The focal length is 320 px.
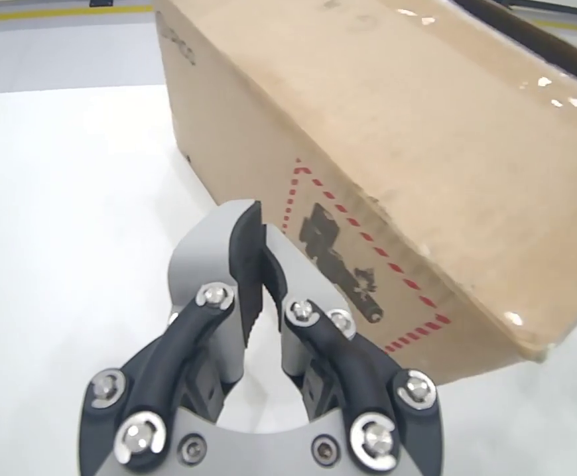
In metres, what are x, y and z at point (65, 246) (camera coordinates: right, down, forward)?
(-0.198, 0.008, 0.262)

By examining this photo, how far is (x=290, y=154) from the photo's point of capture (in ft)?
0.529

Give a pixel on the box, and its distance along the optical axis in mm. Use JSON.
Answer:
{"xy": [398, 129], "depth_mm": 146}

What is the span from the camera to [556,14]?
2568 mm

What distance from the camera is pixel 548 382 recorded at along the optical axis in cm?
26.6

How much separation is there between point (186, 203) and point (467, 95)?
242 mm

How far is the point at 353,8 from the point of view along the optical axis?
17.0cm

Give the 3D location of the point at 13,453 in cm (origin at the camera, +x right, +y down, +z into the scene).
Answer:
(-17.9, 14.2, 18.5)

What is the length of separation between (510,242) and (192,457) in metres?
0.131

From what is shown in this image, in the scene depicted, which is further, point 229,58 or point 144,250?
point 144,250

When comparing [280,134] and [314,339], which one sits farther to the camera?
[280,134]

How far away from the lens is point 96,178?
303 mm

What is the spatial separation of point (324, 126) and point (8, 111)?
0.407m

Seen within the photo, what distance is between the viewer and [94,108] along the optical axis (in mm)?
351

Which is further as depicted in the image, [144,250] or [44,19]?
[44,19]

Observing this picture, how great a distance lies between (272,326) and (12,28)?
2245 mm

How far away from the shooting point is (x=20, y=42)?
140.5 centimetres

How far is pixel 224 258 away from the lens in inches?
3.78
